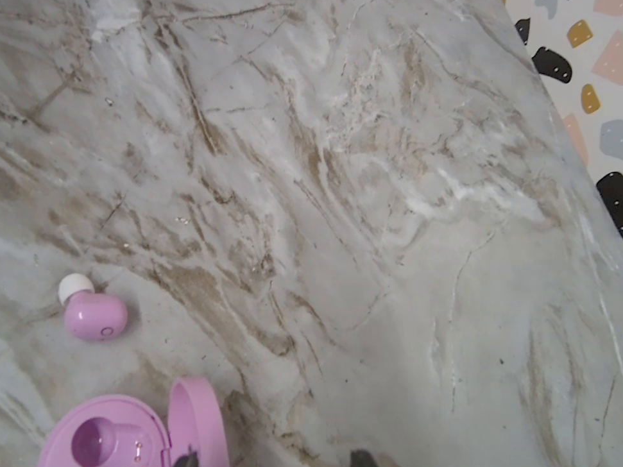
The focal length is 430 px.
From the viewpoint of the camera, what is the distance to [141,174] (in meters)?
0.193

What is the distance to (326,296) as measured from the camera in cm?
22.1

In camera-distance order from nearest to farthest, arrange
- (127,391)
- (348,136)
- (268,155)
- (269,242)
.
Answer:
1. (127,391)
2. (269,242)
3. (268,155)
4. (348,136)

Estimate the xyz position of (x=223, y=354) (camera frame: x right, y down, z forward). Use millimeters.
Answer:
(-38, 48, 182)

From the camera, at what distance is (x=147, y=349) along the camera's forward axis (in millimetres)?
166

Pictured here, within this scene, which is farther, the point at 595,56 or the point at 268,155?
the point at 595,56

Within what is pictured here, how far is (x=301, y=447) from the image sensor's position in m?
0.185

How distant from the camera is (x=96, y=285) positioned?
0.541ft

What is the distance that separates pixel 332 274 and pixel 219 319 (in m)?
0.067

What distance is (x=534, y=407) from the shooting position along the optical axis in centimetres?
26.9

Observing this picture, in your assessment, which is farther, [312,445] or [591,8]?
[591,8]

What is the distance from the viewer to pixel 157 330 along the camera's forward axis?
0.561 feet

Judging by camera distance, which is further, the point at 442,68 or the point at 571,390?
the point at 442,68

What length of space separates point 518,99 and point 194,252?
34.7 cm

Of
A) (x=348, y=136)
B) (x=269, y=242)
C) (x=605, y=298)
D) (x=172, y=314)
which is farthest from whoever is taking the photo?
(x=605, y=298)

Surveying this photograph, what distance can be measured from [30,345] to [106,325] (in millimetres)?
27

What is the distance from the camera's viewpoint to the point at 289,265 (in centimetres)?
21.6

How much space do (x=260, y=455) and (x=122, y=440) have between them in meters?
0.059

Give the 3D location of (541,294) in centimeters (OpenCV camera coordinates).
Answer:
(15.7, 3.9, 31.6)

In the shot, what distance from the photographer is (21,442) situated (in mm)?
135

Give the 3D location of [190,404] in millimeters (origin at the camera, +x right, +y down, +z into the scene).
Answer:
(-37, 49, 129)

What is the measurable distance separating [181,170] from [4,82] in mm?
82

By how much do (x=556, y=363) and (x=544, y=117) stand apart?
229mm
